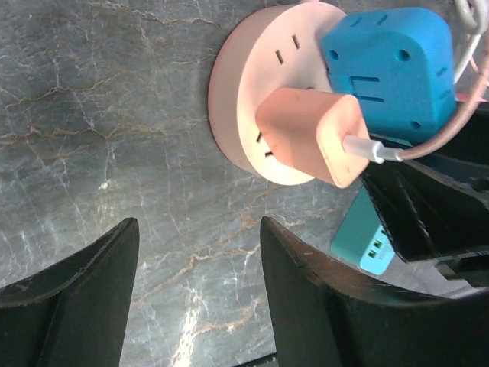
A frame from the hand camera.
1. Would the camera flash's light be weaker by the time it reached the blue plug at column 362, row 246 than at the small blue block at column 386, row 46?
yes
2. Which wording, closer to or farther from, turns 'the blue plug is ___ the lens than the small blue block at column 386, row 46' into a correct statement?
farther from
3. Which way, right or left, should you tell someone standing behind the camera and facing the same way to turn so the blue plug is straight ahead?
right
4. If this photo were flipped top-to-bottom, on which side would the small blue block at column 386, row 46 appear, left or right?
right
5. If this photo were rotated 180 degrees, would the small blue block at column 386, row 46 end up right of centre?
no
